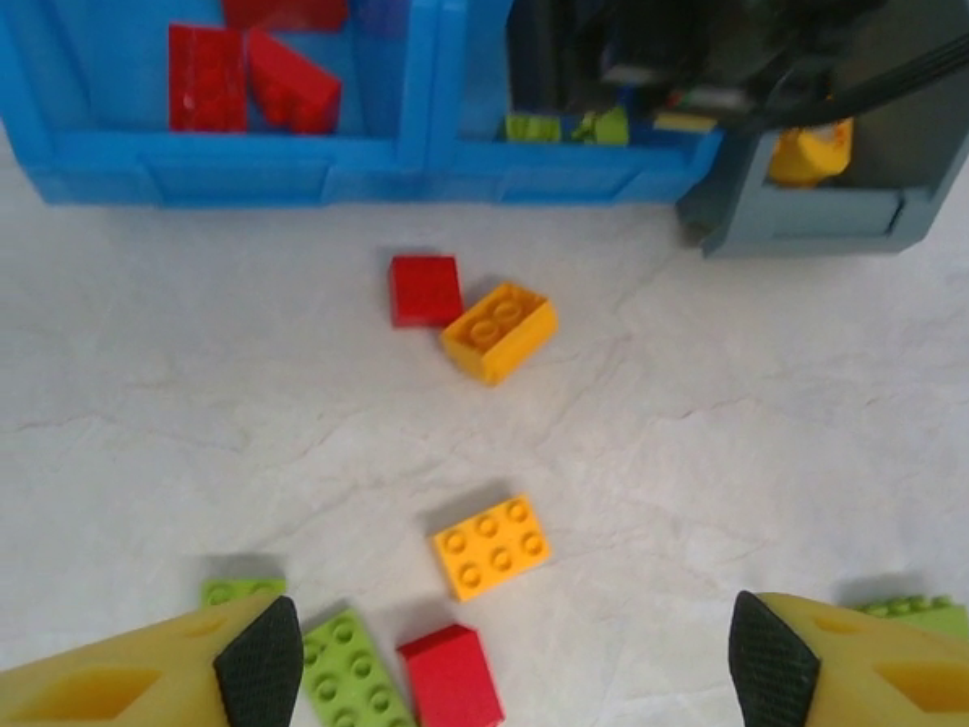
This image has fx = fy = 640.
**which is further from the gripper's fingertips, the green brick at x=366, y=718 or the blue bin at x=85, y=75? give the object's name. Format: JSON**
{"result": "blue bin"}

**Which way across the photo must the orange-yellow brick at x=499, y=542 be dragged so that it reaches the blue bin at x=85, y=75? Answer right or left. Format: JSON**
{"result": "left"}

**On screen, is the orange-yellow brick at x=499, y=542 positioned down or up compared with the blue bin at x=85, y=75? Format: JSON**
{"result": "down"}

